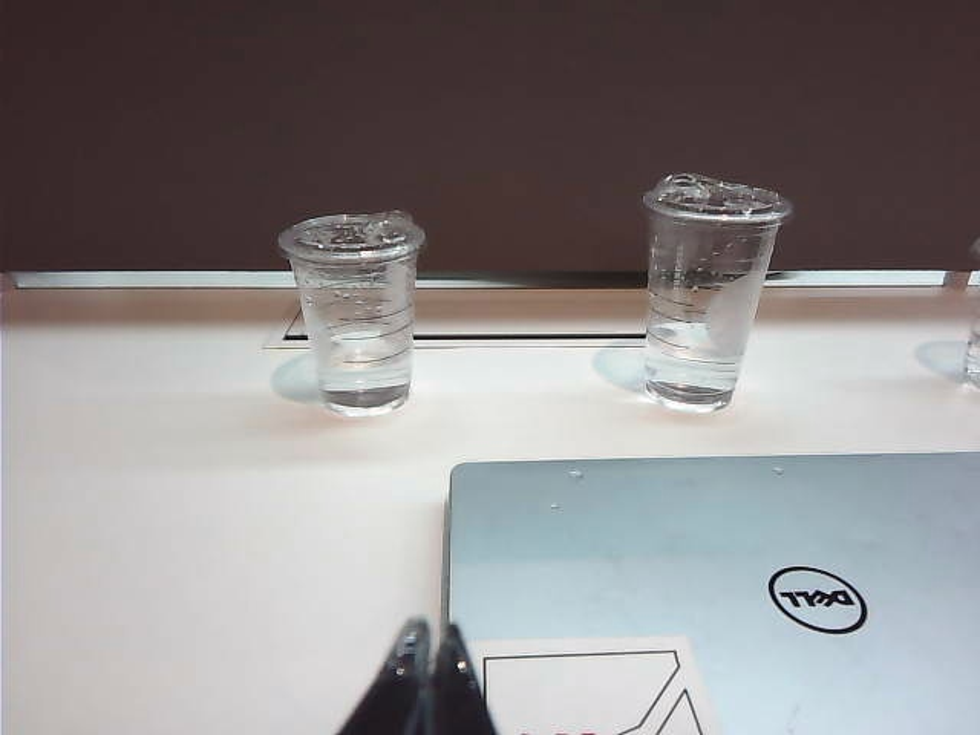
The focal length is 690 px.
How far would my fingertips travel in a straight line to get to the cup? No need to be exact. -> 38 centimetres
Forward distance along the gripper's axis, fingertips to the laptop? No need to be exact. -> 16 centimetres
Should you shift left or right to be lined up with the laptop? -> right
